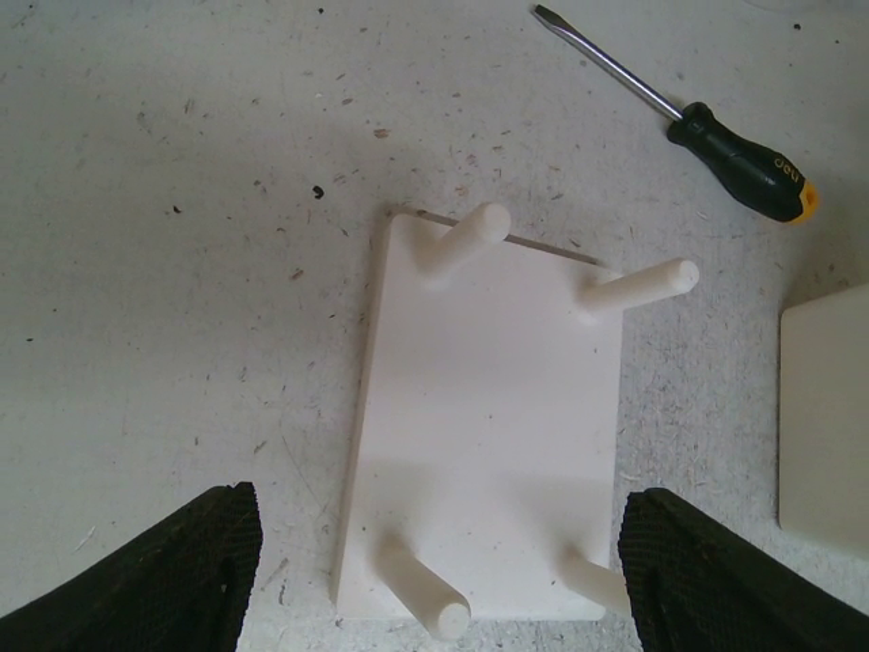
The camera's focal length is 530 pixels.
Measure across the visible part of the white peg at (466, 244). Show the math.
Real size: about 1.4 cm
Edges: (452, 227), (476, 257)
Apparent size = sqrt((476 - 452)^2 + (257 - 227)^2) = 38 px
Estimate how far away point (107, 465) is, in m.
0.18
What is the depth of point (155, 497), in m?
0.19
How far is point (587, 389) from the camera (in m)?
0.25
